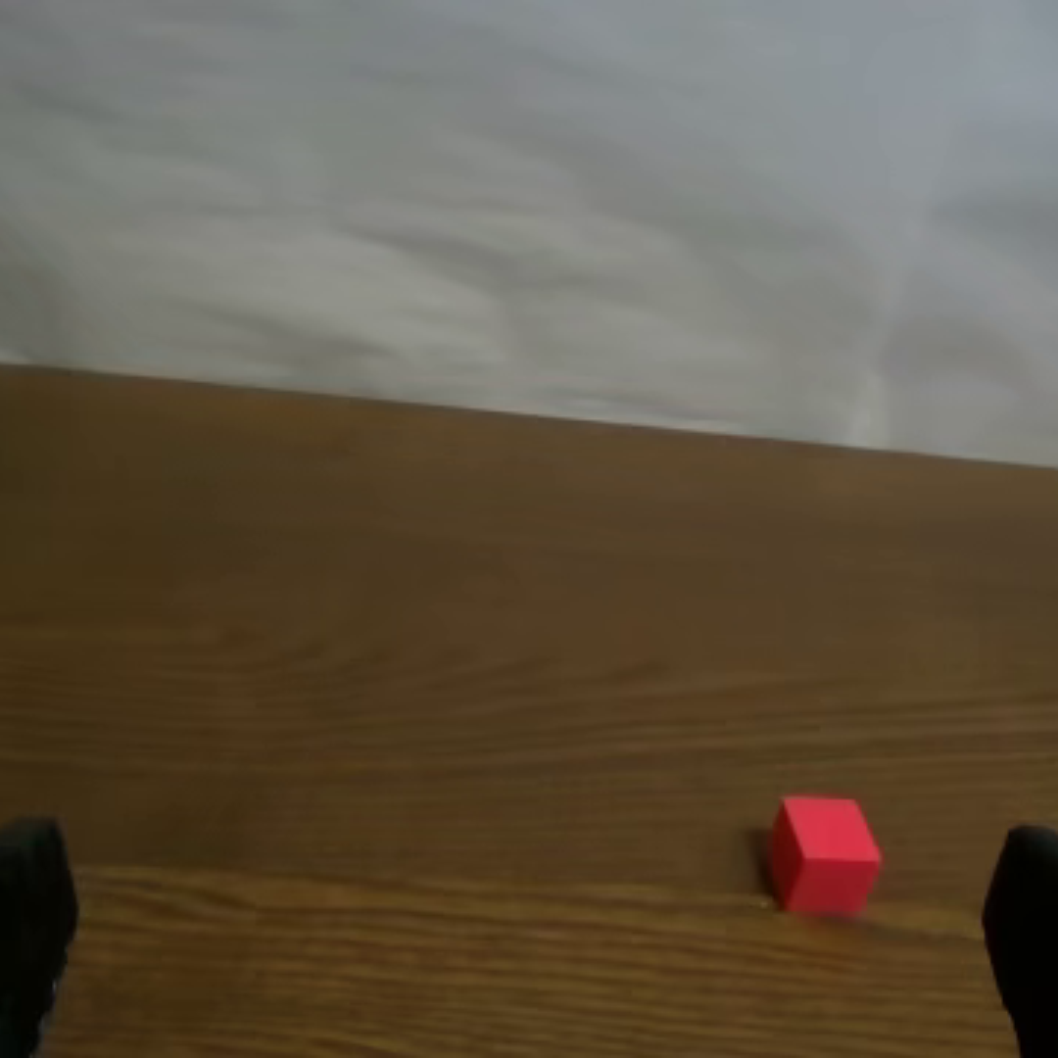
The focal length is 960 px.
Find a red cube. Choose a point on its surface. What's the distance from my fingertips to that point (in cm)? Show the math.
Where the fingertips would meet: at (519, 884), depth: about 9.6 cm
Red cube: at (821, 856), depth: about 30.2 cm
Ahead = object depth - fingertip depth = 30.2 - 9.6 = 20.6 cm
Right of the fingertips: about 9.7 cm
Down from the fingertips: about 6.8 cm
Total distance = sqrt(ahead^2 + right^2 + down^2) = sqrt(20.6^2 + 9.7^2 + 6.8^2) = 23.8 cm
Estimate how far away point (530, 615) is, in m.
0.447
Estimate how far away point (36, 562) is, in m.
0.441
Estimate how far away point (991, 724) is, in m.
0.412
